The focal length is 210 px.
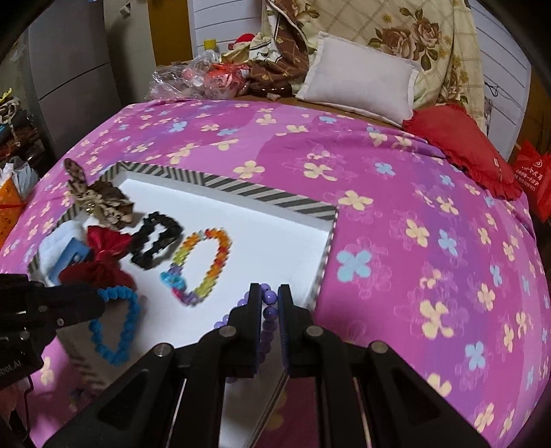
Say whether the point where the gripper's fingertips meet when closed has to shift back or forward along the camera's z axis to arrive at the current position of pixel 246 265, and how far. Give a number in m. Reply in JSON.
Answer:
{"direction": "forward", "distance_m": 0.056}

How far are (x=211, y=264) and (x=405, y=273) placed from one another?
188 mm

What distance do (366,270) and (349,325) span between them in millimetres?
57

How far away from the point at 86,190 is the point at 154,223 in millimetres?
122

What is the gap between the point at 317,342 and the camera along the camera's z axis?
0.231 feet

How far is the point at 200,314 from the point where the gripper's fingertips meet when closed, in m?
0.07

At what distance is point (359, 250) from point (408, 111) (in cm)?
64.1

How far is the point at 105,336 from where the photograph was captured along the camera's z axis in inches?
5.42

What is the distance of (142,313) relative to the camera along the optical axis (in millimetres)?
156

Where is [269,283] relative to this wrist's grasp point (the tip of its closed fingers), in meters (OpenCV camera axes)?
(0.002, 0.003, 0.044)

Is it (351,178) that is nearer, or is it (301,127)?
(351,178)

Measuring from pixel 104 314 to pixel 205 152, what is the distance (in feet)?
0.86

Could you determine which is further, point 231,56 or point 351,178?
point 231,56

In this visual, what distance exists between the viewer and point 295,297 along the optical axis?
16.5cm

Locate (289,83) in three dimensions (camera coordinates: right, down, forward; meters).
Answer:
(0.084, -0.544, 0.609)

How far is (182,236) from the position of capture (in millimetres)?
207

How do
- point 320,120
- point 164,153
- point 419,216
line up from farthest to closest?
point 320,120 > point 164,153 > point 419,216

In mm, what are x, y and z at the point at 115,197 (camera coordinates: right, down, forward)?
(-174, -44, 197)

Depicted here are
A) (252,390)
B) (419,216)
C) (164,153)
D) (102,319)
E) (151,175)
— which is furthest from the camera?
(164,153)

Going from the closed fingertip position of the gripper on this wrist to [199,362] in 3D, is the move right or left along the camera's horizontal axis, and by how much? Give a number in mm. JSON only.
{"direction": "left", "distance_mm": 24}

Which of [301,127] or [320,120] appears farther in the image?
[320,120]

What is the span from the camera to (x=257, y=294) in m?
0.10

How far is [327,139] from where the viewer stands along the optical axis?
1.006 feet

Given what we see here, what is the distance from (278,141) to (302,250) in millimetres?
198

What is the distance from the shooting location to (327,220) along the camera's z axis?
0.628 ft

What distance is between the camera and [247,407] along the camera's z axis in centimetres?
11.2

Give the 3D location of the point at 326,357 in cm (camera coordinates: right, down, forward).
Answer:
(2.1, 4.2, 6.2)
